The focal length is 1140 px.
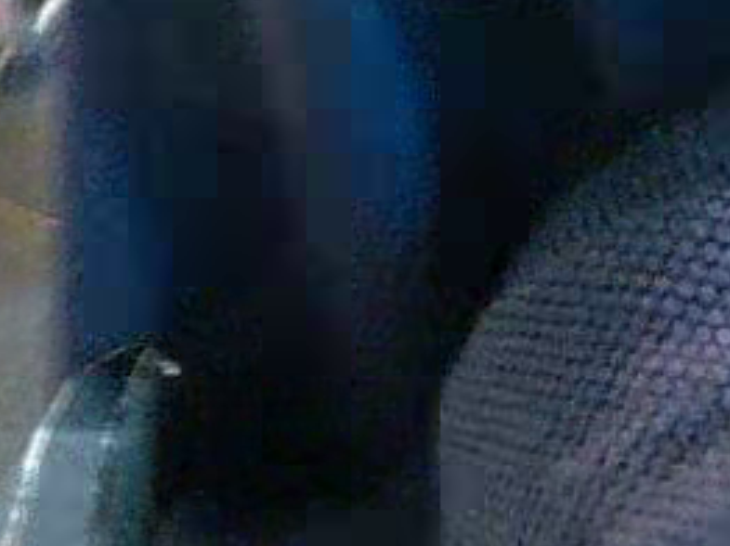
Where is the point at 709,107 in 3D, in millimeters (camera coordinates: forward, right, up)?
(71, 21, 10)

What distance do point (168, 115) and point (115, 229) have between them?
1.3cm

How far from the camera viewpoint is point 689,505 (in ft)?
0.21

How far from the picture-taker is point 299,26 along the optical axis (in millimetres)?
80

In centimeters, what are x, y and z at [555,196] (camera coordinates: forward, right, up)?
(7.9, 1.3, 0.6)

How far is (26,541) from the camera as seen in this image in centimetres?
7.4

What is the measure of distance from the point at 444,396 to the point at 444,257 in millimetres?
11

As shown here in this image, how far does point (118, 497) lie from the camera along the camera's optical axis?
0.257 ft

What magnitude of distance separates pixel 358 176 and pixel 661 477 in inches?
1.28

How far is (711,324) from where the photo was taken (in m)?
0.07

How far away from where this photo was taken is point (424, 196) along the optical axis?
0.279ft

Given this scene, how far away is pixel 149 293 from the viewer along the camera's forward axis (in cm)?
10.1

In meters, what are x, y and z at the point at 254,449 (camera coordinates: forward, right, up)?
(0.104, -0.010, -0.016)

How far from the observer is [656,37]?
0.228 feet

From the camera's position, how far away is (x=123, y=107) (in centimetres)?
9.4
